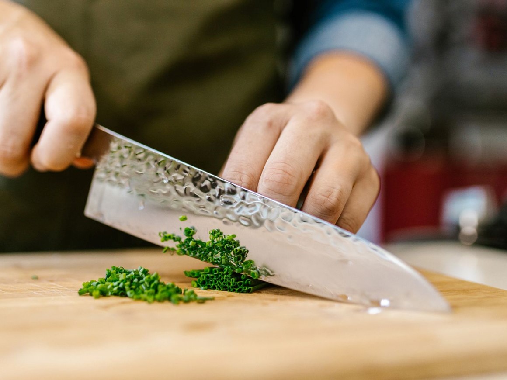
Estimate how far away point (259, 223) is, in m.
0.447
